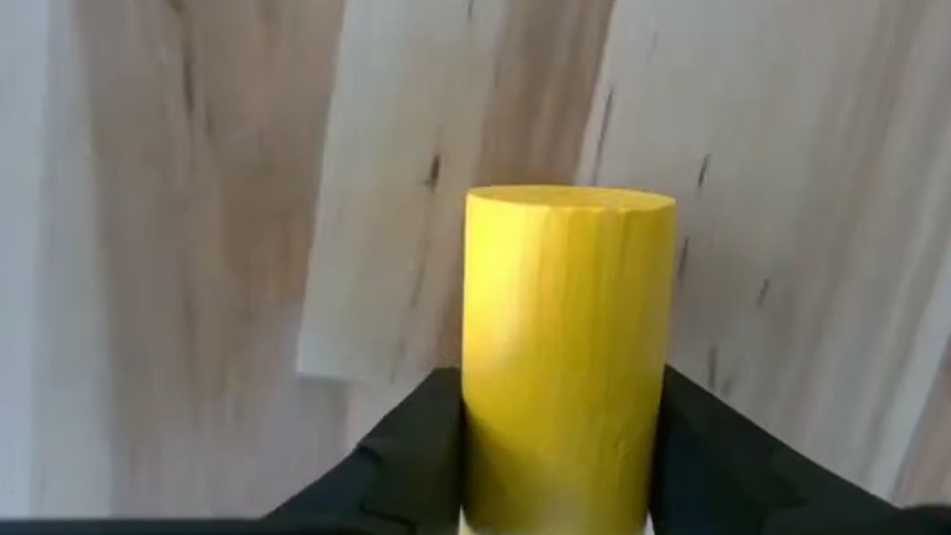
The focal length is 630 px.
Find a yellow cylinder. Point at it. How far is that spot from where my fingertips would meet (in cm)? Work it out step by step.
Where the fingertips would meet: at (552, 401), depth ≈ 11.0 cm
Yellow cylinder: at (570, 247), depth ≈ 7.7 cm
Forward = object depth − fingertip depth = 7.7 − 11.0 = -3.3 cm
Right of the fingertips ≈ -0.1 cm
Down from the fingertips ≈ -2.5 cm
Straight-line distance = √(forward² + right² + down²) = √((-3.3)² + (-0.1)² + (-2.5)²) = 4.1 cm
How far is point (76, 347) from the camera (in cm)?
11.0
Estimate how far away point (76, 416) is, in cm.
11.3
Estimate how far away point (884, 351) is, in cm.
13.2
